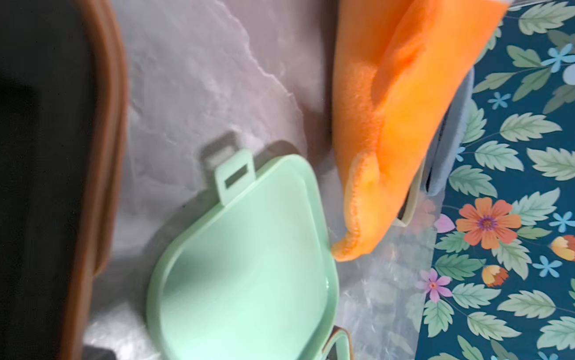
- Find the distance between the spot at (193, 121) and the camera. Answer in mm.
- 97mm
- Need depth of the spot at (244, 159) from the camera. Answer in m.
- 0.122m
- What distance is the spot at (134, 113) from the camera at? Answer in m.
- 0.078m
